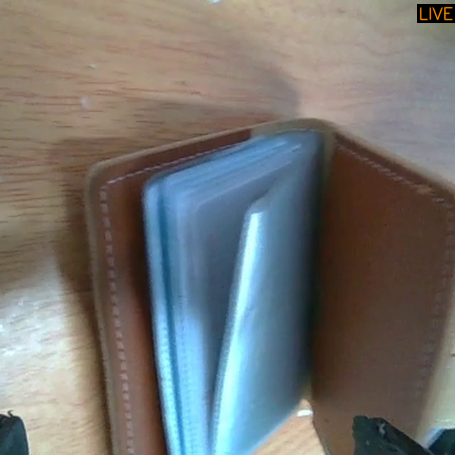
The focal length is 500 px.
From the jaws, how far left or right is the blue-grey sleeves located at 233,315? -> 0.4 inches to the right
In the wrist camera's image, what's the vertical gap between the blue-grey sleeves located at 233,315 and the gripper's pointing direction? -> 0.5 inches up
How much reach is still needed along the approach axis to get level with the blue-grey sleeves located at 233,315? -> roughly 1.1 inches
